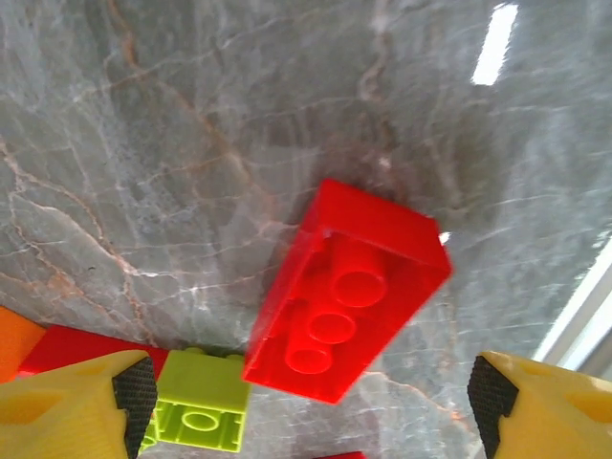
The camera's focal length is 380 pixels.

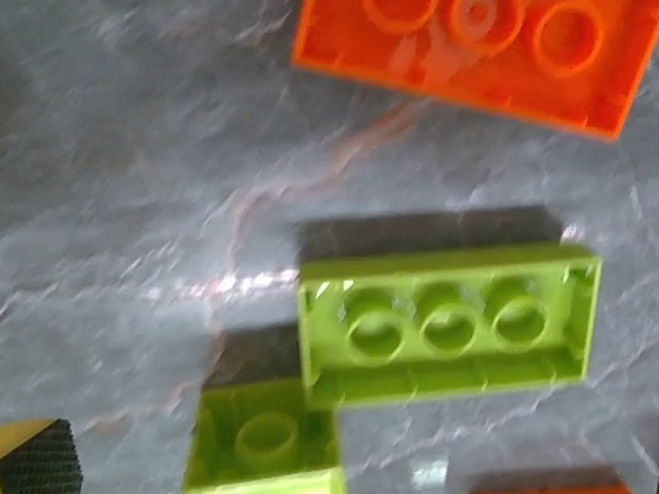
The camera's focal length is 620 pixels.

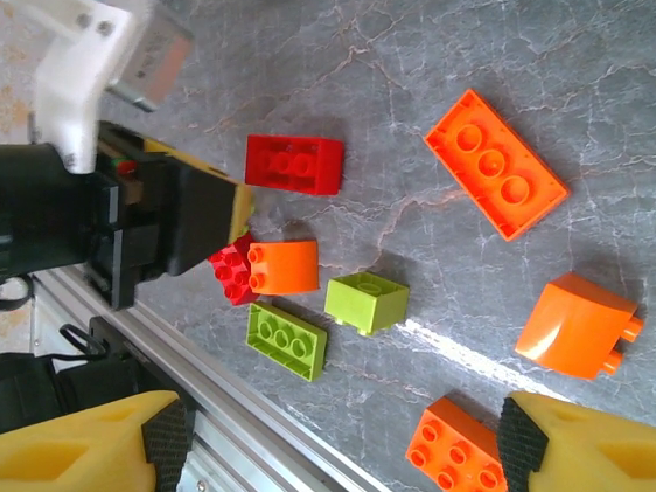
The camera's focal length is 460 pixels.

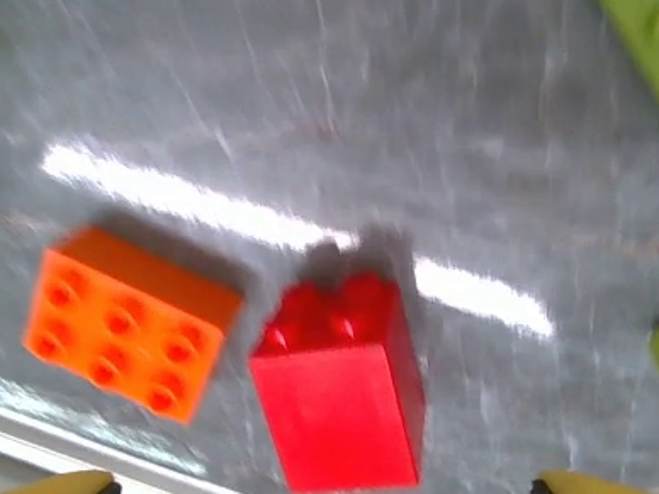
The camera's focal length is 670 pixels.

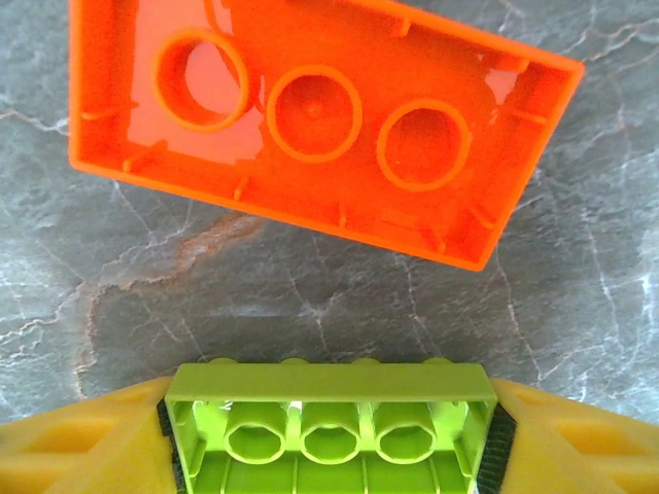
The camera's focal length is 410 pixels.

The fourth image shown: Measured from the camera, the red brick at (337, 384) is 0.144 meters away.
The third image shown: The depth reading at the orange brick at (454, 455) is 0.215 meters.
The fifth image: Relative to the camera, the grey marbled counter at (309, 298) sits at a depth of 0.084 meters.
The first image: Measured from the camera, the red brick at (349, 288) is 0.090 meters away.
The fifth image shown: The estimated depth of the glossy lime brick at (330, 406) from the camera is 0.080 meters.
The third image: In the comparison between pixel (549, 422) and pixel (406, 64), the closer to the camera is pixel (549, 422).
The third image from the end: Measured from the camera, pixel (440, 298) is 0.235 meters away.
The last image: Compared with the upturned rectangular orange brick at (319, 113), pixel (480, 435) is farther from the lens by 0.024 meters.
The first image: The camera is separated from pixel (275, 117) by 0.088 meters.
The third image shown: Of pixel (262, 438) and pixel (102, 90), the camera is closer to pixel (102, 90).
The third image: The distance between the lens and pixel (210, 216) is 0.234 meters.
